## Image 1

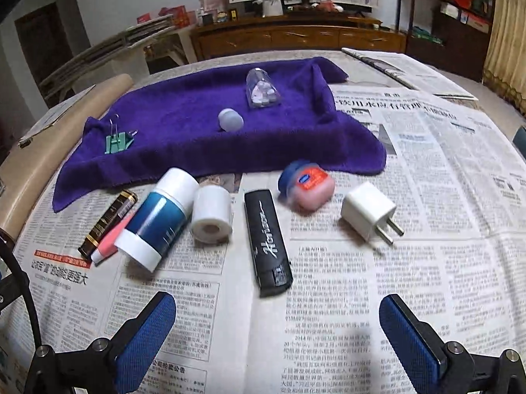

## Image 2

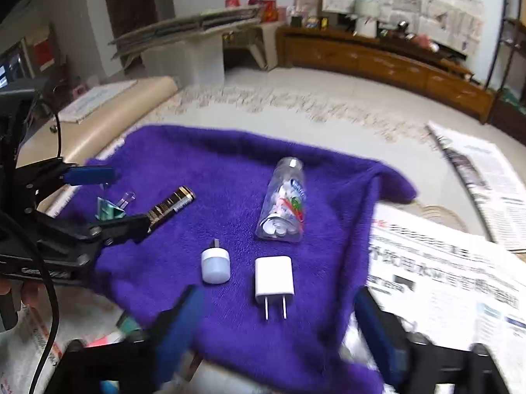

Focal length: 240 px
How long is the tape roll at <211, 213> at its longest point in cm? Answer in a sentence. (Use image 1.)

At its longest, the tape roll at <211, 213> measures roughly 4.3 cm.

